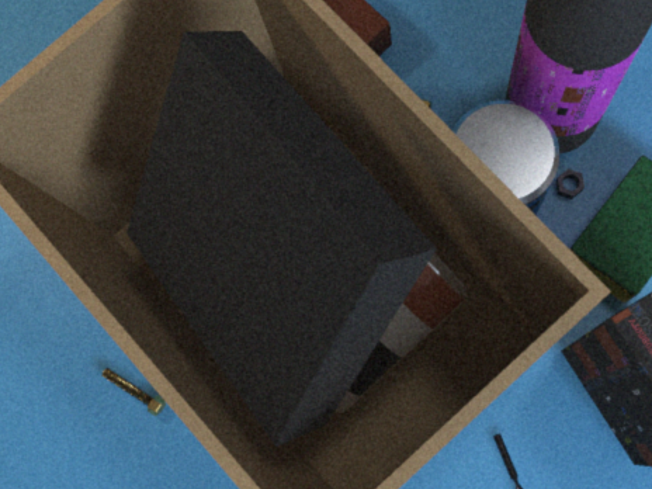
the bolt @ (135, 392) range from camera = 633 mm
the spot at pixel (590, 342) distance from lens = 510 mm
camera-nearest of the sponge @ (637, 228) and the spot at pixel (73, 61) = The spot at pixel (73, 61)
